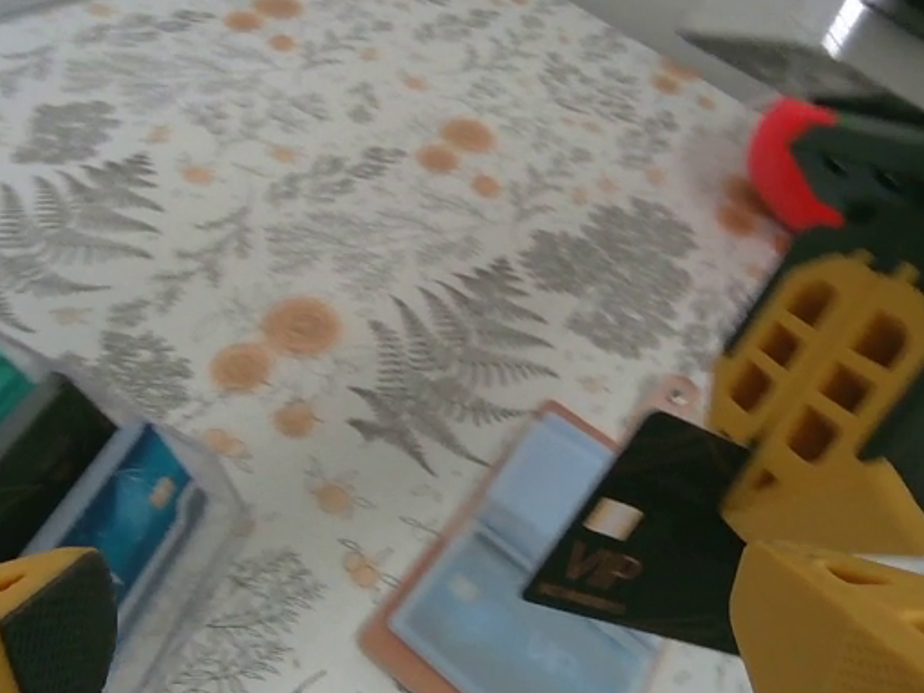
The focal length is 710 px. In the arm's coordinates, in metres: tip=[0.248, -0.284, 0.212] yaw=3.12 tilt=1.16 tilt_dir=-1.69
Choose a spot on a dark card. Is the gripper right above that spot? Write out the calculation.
Dark card: at (641, 536)
Going straight down, the gripper lands: below the image
Gap right in the image: about 0.060 m
Gap up in the image: about 0.030 m
Image right, in the arm's axes = (cos(yaw), sin(yaw)) = (cos(3.12), sin(3.12)) = (-1.000, 0.022)
Image up, in the arm's axes = (-sin(yaw), cos(yaw)) = (-0.022, -1.000)
Move = gap right * image right + gap up * image up = 0.060 * (-1.000, 0.022) + 0.030 * (-0.022, -1.000) = (-0.061, -0.029) m
Goal = tip + move = (0.248, -0.284) + (-0.061, -0.029) = (0.187, -0.313) m
Length of the move = sqrt((-0.061)^2 + (-0.029)^2) = 0.068 m
Lined up (within 0.02 m)? 0.068 >= 0.02, so no
